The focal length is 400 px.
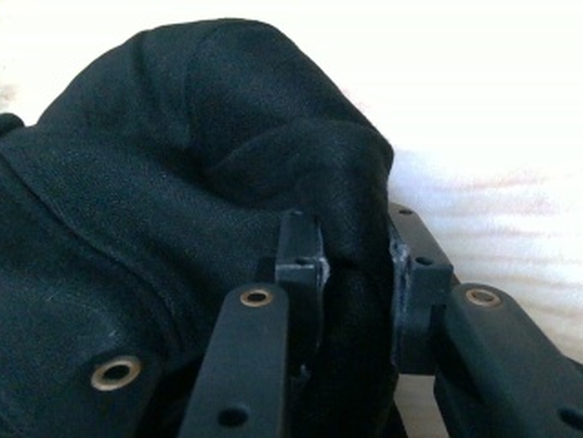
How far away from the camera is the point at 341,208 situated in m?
0.096

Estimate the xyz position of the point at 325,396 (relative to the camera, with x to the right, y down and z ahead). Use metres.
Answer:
(0.007, 0.037, 0.082)

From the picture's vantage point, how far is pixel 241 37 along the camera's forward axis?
15.4 centimetres

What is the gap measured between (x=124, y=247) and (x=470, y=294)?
113 millimetres

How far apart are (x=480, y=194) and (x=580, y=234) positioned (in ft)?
0.133

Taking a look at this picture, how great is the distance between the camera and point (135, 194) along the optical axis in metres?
0.148

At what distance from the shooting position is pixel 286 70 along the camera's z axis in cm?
14.0

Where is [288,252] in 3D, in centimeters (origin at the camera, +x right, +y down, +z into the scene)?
(0.0, 0.7, 8.4)

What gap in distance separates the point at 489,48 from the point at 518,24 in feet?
0.056

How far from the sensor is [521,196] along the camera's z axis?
16.2 centimetres

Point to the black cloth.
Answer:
(195,181)

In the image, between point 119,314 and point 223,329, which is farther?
point 119,314

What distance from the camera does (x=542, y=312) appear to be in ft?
0.478

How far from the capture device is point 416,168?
0.189 m

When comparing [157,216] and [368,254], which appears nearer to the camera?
[368,254]

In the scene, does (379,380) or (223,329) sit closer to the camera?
(223,329)

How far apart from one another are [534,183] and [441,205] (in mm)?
38

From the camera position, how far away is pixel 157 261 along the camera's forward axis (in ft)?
0.439
